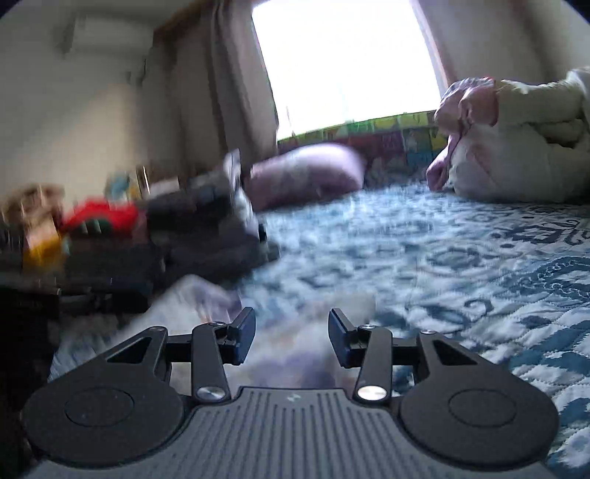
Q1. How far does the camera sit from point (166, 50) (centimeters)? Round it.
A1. 202

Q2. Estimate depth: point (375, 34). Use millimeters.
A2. 1377

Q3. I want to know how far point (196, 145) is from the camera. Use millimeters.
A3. 2167

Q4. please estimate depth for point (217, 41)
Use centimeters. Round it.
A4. 166

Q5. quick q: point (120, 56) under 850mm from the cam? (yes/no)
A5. No.

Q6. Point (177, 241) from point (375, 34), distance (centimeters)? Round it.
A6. 186

